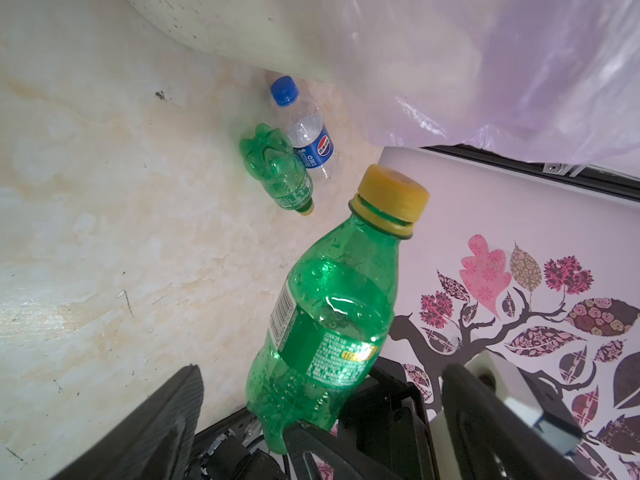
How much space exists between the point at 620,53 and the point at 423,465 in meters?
0.193

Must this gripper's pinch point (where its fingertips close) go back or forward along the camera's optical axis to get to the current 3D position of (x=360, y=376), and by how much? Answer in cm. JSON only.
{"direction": "forward", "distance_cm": 6.8}

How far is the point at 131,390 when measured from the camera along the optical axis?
1.043ft

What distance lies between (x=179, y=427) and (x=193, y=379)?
0.013 metres

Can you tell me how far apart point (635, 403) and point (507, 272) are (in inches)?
11.80

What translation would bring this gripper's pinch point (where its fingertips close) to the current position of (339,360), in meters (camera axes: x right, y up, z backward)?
(0.011, -0.014, -0.053)

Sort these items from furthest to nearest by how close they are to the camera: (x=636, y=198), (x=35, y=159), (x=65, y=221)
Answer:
1. (x=636, y=198)
2. (x=65, y=221)
3. (x=35, y=159)

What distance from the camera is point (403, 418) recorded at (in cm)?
18.8

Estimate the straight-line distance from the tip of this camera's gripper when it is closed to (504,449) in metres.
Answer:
0.054

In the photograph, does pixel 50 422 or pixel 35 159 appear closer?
pixel 35 159

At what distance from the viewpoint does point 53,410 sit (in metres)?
0.253

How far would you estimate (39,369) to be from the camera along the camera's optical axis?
23.0cm

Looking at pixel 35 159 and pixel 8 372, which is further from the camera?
pixel 8 372

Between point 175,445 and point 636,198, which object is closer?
point 175,445

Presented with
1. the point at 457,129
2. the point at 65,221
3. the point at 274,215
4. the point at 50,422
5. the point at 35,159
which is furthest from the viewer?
the point at 274,215

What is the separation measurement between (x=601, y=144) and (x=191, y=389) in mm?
161

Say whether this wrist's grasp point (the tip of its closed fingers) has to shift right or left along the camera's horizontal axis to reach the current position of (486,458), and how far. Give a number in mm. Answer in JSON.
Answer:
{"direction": "right", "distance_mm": 46}

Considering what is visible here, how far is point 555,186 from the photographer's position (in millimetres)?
637

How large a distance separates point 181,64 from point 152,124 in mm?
56

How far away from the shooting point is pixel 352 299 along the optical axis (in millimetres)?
147

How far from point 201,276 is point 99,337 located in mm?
111

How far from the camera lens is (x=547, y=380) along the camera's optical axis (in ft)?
1.927

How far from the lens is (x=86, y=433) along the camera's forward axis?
289 mm

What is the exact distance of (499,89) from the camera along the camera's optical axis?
79mm

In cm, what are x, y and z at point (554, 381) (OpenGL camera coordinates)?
(49.9, -28.0, -58.3)

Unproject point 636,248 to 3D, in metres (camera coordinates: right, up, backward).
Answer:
(0.669, -0.017, -0.567)

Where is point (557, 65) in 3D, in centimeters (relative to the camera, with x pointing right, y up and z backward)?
(6.1, 4.2, -6.7)
